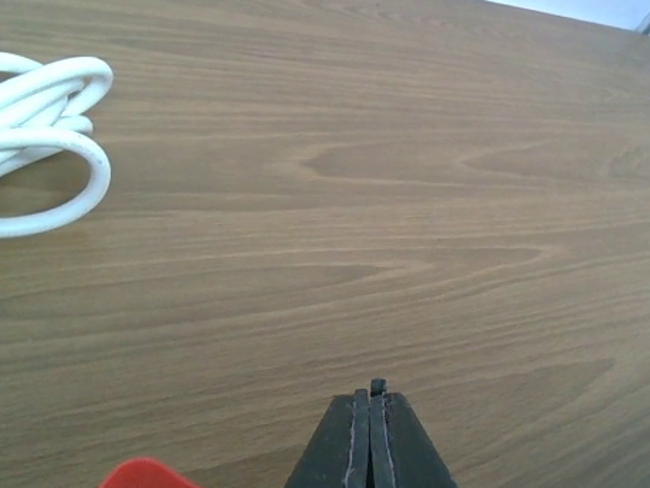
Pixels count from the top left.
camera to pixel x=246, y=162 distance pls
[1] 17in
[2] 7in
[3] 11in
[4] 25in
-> [3]
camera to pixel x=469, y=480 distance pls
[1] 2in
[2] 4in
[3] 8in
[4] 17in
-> [3]
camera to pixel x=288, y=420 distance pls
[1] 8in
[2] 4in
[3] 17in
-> [1]
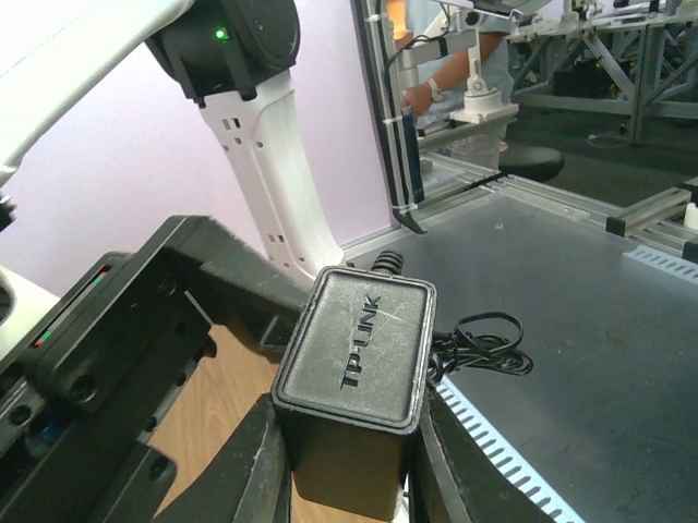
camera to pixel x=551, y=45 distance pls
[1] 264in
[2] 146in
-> [2]
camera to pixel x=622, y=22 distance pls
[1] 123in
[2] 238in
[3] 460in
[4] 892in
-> [1]
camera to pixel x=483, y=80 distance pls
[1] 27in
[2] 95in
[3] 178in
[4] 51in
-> [4]
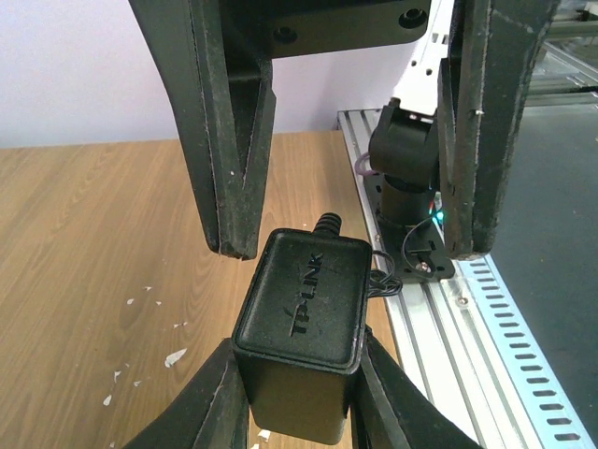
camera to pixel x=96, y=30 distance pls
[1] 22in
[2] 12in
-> [1]
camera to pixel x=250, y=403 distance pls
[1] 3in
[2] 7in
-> [1]
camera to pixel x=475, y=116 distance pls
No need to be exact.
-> 3in
